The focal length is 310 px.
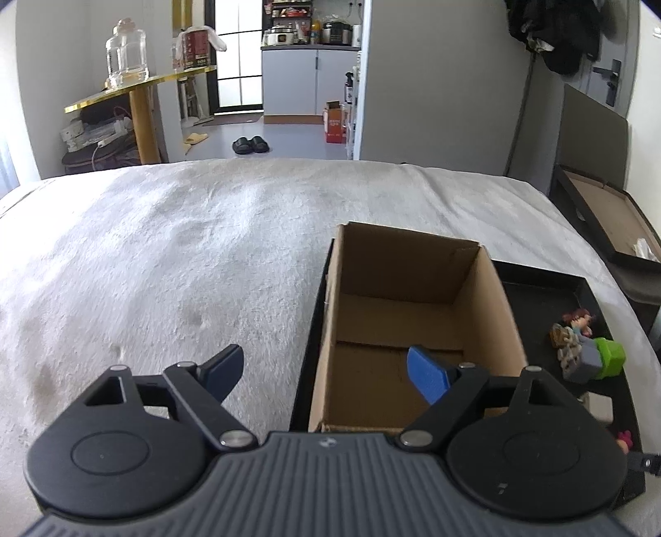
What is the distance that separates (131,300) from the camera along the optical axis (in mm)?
342

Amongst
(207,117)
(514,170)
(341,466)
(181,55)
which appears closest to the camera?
(341,466)

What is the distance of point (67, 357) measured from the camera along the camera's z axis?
266 mm

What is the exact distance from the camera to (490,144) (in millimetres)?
1471

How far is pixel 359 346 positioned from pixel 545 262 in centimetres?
39.2

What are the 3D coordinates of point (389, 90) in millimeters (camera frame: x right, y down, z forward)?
(323, -930, 1327)

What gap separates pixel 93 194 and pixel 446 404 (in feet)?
2.776

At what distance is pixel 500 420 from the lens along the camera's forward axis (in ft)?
0.197

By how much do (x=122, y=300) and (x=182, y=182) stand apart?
37.5 cm

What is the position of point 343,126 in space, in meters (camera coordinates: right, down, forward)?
(0.131, -1.064, 2.022)

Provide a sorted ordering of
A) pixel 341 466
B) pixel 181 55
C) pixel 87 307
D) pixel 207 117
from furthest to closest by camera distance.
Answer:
1. pixel 207 117
2. pixel 181 55
3. pixel 87 307
4. pixel 341 466

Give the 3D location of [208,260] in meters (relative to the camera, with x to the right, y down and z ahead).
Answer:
(-0.163, -0.019, 0.408)

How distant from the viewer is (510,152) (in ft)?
4.861

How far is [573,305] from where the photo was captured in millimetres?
354

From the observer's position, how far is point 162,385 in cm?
8.2

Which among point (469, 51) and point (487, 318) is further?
point (469, 51)

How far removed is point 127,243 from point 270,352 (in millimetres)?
341

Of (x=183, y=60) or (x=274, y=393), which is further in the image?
(x=183, y=60)

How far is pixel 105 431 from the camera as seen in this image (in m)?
0.051

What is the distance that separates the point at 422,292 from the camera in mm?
326

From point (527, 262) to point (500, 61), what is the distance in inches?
56.15

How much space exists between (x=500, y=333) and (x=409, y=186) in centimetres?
45.5

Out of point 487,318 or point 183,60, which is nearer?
point 487,318
